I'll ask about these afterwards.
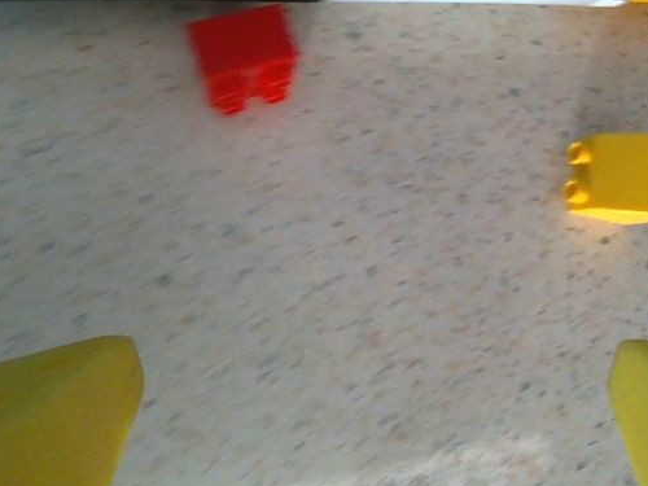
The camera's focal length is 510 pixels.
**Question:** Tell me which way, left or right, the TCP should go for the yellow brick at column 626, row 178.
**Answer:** right

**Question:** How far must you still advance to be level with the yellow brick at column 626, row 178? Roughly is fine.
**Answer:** about 0.11 metres

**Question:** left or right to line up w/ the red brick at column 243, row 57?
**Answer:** left

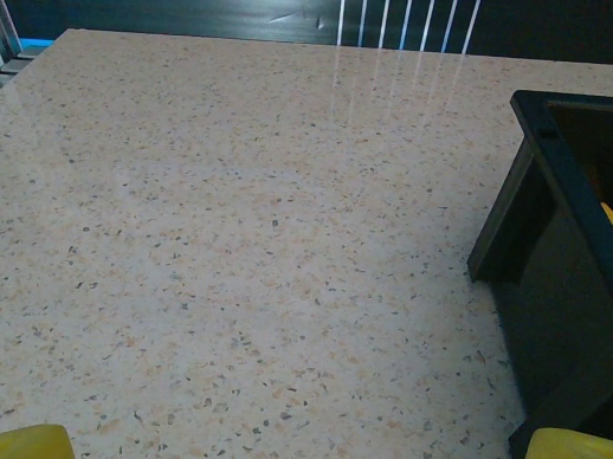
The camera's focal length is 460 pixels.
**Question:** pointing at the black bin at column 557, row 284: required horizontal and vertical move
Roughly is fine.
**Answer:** right: 0.09 metres and up: 0.00 metres

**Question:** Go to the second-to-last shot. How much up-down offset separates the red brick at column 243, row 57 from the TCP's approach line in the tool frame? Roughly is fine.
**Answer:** up: 0.04 metres

